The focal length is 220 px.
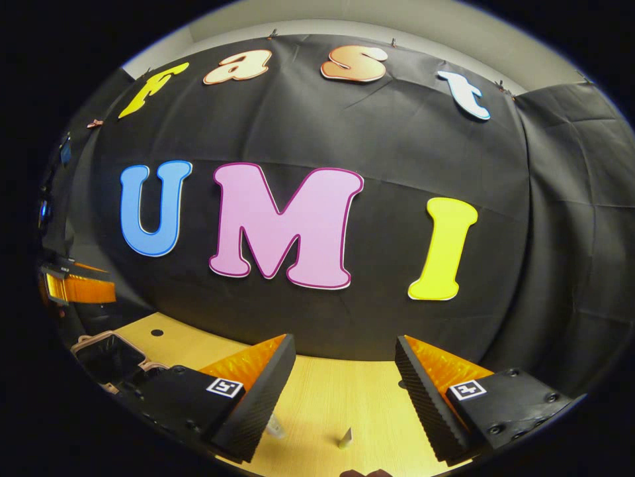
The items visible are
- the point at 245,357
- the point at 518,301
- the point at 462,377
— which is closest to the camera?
the point at 462,377

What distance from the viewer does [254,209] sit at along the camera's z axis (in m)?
0.483

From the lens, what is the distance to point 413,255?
471 millimetres

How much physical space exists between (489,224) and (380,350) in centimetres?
52.6

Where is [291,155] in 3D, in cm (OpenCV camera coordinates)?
(-6.6, -22.0, 46.2)

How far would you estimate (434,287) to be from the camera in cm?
47.7

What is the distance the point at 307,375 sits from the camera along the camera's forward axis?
49.3 cm

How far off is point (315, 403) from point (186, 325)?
582mm

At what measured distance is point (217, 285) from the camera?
1.738ft

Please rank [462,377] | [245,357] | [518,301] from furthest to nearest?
1. [518,301]
2. [245,357]
3. [462,377]

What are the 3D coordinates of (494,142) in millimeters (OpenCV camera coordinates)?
(515, -342, 404)

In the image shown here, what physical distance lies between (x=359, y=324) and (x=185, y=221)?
569 mm

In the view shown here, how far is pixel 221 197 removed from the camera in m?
0.485

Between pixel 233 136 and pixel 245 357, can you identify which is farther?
pixel 233 136

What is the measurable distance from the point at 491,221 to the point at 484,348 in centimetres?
53.9

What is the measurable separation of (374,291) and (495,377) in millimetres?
462

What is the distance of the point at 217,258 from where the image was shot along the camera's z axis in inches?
20.09

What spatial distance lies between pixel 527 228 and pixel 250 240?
82.6 centimetres

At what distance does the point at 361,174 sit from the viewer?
45.6 centimetres

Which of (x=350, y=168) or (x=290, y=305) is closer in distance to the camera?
(x=350, y=168)

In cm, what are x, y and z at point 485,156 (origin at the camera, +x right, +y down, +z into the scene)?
(46.4, -27.5, 41.5)

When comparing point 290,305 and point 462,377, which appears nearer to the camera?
point 462,377

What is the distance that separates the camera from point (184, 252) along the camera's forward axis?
1.699 feet
